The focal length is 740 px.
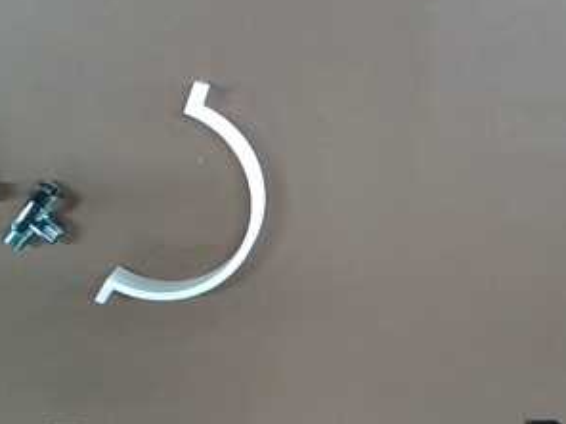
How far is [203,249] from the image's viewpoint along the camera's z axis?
2.015 ft

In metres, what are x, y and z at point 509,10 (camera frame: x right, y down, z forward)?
(0.173, -0.154, 0.544)

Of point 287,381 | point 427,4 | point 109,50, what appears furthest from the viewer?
point 287,381

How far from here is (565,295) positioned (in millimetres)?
590

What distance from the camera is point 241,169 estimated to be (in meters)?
0.595

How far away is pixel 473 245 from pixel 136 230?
0.893 ft

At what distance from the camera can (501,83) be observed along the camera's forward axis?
55.7 centimetres

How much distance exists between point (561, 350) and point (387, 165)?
0.696 ft

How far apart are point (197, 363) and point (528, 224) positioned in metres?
0.296

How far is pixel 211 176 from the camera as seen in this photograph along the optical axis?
1.967 feet

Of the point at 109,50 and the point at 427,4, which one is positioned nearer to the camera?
the point at 427,4

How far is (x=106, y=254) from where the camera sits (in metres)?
0.624

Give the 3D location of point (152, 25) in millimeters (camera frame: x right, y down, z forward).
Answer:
(-101, -145, 577)

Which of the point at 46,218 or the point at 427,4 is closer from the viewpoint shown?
the point at 427,4

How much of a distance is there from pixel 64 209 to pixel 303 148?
201 mm

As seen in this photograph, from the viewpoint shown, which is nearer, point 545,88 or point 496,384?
point 545,88

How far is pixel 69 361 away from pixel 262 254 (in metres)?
0.190

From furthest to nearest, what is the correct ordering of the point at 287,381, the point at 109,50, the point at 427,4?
the point at 287,381, the point at 109,50, the point at 427,4

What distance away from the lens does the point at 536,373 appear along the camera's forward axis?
60.7cm

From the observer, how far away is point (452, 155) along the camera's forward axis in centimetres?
57.4

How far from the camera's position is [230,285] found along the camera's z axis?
24.35 inches

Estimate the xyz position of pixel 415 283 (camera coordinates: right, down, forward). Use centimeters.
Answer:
(10.9, 5.8, 60.2)

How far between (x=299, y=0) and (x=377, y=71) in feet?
0.265
